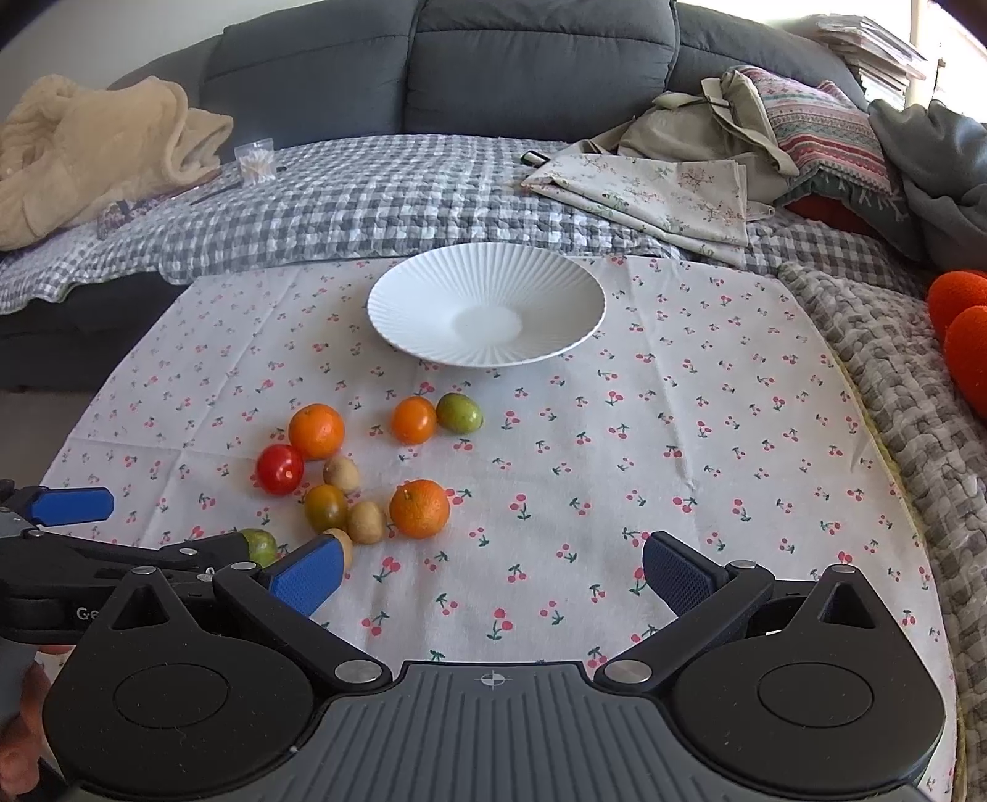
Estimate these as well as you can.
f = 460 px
Of the white ribbed plate at (x=474, y=305) and the tangerine at (x=419, y=505), which has the smaller depth?
=> the tangerine
If you stretched a string from the white ribbed plate at (x=474, y=305) straight to the cherry-print cloth at (x=704, y=419), how long would it be? A rough figure will do.
=> ~244 mm
Checking: how far is the red tomato at (x=279, y=463) from my camera right now? A rough figure will do.
=> ~291 mm
From the camera, how far is the cherry-print cloth at (x=704, y=419)? A rough figure will do.
=> ~349 mm
From this photo, how wide is the tangerine at (x=419, y=505)? A rough figure will do.
=> ~36 mm
